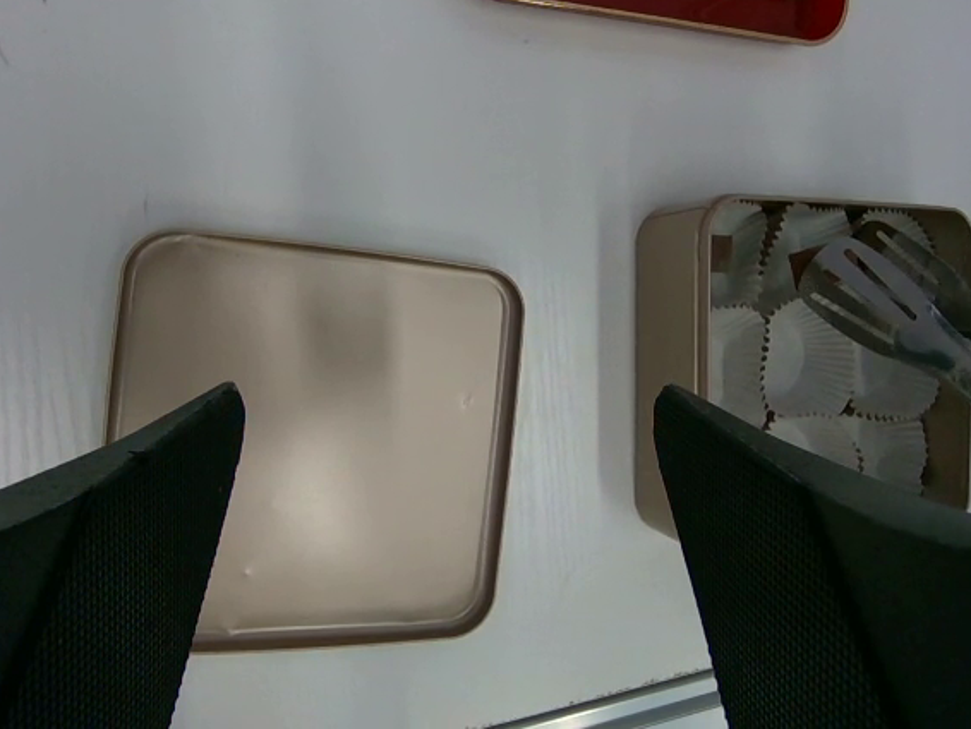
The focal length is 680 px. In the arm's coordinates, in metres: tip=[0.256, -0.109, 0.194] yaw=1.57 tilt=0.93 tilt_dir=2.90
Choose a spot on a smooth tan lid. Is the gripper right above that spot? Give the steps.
Smooth tan lid: at (371, 364)
Spot straight below the gripper: (334, 366)
Error right in the picture ≈ 0.018 m
Error up in the picture ≈ 0.001 m
Picture right, in the arm's axes = (cos(yaw), sin(yaw)) = (cos(1.57), sin(1.57)) = (0.001, 1.000)
Picture up, in the arm's axes = (-sin(yaw), cos(yaw)) = (-1.000, 0.001)
Move = error right × picture right + error up × picture up = 0.018 × (0.001, 1.000) + 0.001 × (-1.000, 0.001) = (-0.001, 0.018) m
Goal = tip + move = (0.256, -0.109) + (-0.001, 0.018) = (0.255, -0.091) m
Distance to move = √((-0.001)² + 0.018²) = 0.018 m
Lined up (within 0.02 m)? 0.018 < 0.02, so yes
